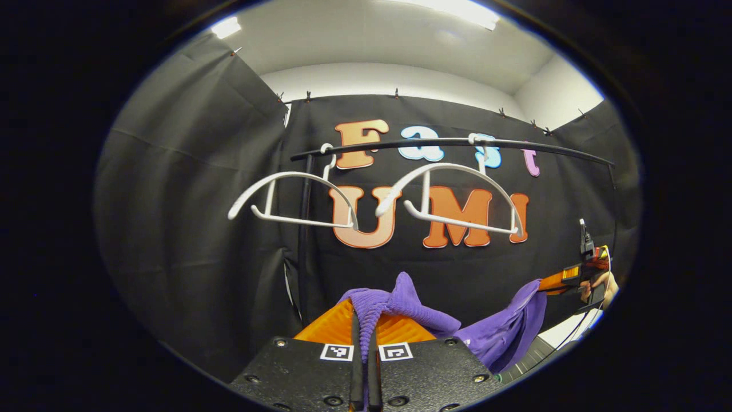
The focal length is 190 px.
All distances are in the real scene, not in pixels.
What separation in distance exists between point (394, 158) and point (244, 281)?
87.9 centimetres

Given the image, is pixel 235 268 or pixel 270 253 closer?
pixel 235 268

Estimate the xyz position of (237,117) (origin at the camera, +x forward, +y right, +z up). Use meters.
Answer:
(0.529, -0.525, 0.424)

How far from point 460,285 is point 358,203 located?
64.9 centimetres

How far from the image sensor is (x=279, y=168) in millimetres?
877

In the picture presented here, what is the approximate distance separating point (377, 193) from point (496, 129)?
865 millimetres

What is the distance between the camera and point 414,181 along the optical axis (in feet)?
2.658

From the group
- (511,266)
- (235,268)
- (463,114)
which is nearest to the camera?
(235,268)

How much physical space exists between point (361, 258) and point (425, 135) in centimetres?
76.3

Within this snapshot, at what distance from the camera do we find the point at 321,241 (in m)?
0.825

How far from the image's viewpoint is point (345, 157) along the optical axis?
86.4cm

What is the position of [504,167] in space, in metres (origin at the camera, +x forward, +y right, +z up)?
(0.729, 0.728, 0.237)

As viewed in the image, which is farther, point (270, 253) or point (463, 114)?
point (463, 114)

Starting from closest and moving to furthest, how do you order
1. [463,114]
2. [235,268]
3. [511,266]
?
1. [235,268]
2. [511,266]
3. [463,114]

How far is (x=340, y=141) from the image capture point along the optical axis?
889mm

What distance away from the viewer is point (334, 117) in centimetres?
92.9

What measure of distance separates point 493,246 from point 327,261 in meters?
0.798

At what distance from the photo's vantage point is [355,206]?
817 millimetres

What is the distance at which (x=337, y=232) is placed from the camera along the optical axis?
799 millimetres

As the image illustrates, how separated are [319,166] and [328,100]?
22.00 inches

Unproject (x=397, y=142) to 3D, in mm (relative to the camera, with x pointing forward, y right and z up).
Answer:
(324, 62, 142)

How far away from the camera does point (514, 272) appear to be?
62.7 centimetres
